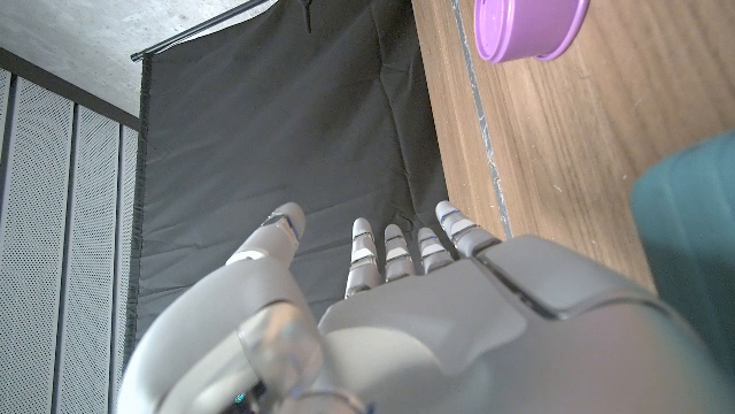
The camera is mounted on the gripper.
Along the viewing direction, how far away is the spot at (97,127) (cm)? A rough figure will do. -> 126cm
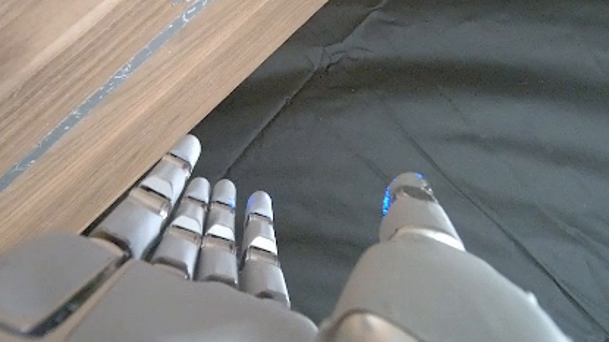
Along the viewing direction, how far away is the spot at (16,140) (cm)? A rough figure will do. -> 25cm
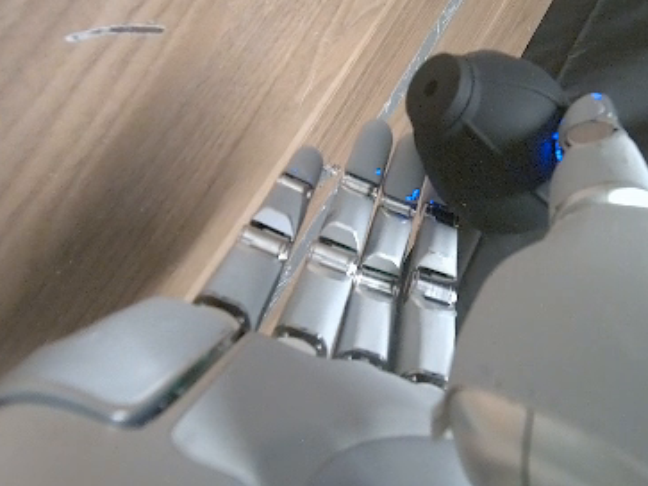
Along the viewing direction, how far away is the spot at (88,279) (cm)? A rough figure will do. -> 21cm
